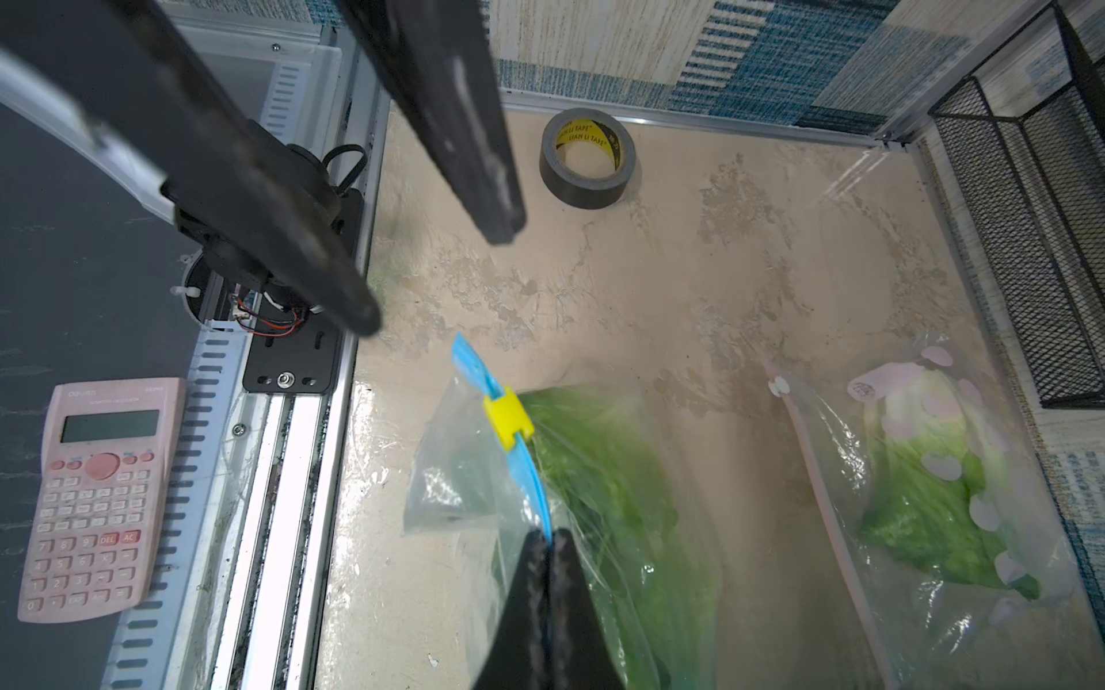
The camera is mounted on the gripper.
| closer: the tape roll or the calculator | the calculator |
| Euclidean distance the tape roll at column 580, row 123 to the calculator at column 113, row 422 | 49.6 cm |
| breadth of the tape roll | 10.5 cm |
